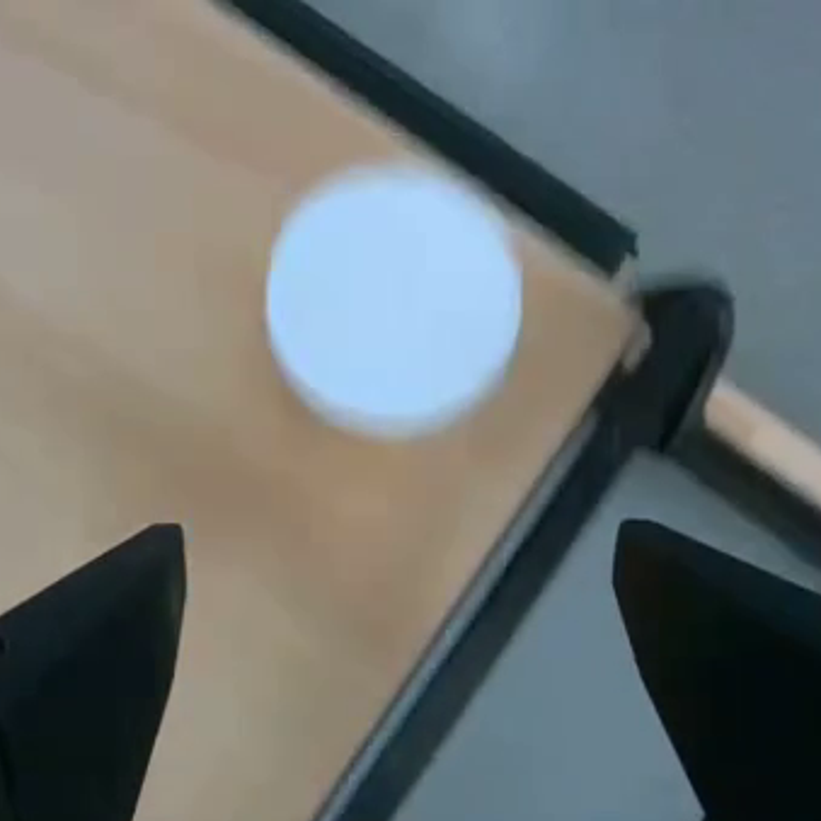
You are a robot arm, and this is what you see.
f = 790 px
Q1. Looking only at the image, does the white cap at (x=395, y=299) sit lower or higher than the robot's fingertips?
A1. The white cap at (x=395, y=299) is higher in the image.

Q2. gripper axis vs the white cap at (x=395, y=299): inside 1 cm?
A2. no

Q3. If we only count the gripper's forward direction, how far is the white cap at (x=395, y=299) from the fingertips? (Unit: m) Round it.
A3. For the fingertips to be even with the white cap at (x=395, y=299), the arm must advance 0.04 m.

